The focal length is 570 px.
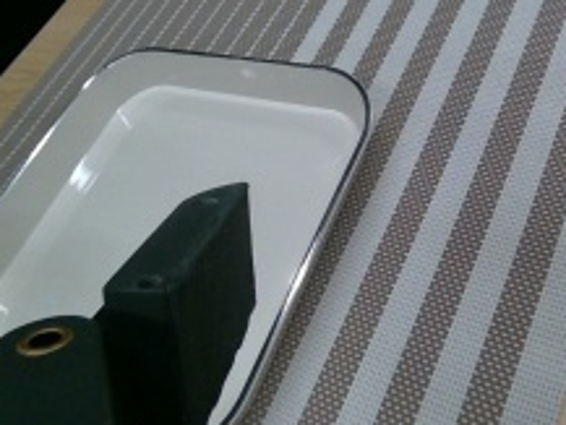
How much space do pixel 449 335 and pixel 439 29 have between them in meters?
0.133

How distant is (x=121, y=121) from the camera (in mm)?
284

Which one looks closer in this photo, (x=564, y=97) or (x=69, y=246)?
(x=564, y=97)

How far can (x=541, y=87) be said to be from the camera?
198 millimetres

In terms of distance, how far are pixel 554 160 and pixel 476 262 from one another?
46 mm

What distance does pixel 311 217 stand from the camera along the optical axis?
212 mm

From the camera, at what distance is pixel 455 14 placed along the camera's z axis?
0.234m

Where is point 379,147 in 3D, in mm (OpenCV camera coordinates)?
(37, -25, 216)

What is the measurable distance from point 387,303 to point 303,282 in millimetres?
28

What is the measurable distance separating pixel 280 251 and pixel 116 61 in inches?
5.28

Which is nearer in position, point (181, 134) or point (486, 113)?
point (486, 113)

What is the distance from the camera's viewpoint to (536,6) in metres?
0.218

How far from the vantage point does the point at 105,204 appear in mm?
260

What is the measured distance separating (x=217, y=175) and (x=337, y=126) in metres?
0.054

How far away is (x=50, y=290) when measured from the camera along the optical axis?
0.248 meters

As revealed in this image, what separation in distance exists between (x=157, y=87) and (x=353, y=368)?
0.173 metres

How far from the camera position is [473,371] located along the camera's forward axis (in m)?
0.162

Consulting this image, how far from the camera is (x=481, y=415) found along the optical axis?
155 millimetres

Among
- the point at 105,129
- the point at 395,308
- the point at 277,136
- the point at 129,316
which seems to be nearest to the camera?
the point at 129,316

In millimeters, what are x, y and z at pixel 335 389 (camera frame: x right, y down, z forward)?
(17, 55, 177)

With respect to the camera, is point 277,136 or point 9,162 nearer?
point 277,136

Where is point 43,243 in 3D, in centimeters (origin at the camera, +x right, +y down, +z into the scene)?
(-10.1, 1.3, 26.4)

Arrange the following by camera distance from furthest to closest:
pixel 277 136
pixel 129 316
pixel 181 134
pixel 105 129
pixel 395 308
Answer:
pixel 105 129, pixel 181 134, pixel 277 136, pixel 395 308, pixel 129 316
